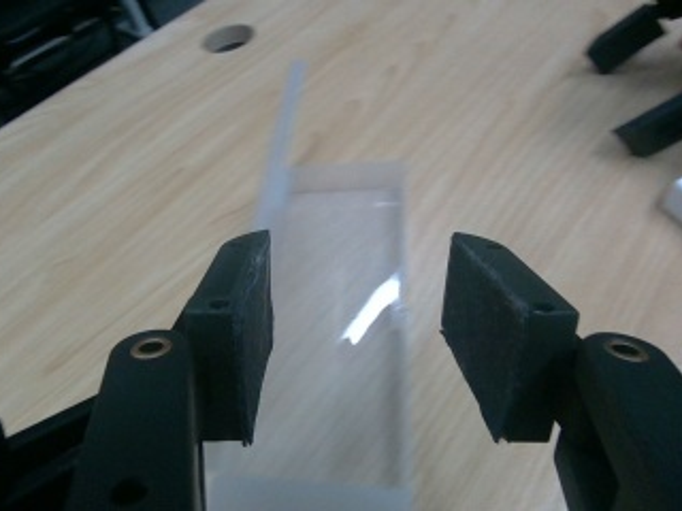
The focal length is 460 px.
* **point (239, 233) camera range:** 26.6 cm.
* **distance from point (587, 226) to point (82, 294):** 27.4 cm.
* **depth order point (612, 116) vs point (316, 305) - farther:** Point (612, 116).
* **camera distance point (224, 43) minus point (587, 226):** 17.6 cm.
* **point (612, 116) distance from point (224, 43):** 32.0 cm.
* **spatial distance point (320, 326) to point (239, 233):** 8.1 cm.
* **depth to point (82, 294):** 25.3 cm.
